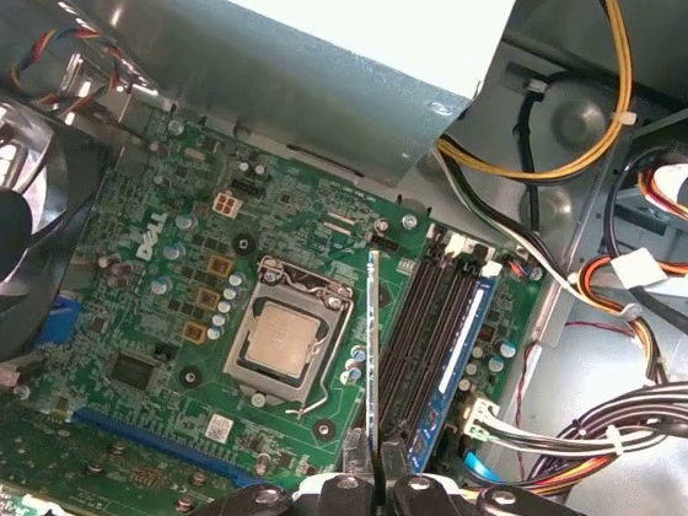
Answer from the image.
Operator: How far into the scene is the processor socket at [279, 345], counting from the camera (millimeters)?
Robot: 251 millimeters.
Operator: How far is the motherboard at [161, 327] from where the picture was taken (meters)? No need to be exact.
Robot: That's 0.26 meters.
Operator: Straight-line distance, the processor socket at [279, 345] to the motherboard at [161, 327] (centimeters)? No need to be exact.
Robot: 6 centimeters or so.
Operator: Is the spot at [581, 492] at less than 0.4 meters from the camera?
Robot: Yes.
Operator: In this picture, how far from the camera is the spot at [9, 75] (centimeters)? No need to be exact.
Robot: About 17 centimeters from the camera.
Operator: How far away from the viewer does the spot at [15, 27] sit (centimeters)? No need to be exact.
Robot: The depth is 17 centimeters.
